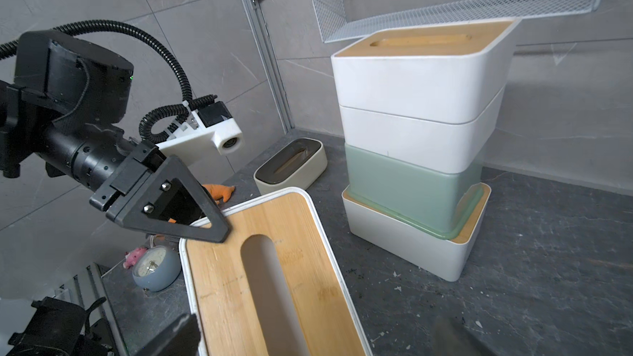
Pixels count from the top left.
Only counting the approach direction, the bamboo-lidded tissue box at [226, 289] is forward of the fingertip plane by 3.1 in.
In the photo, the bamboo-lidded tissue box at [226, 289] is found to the left of the gripper.
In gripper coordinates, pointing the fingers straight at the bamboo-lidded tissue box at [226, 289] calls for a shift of 3.0 in left and 2.7 in down.
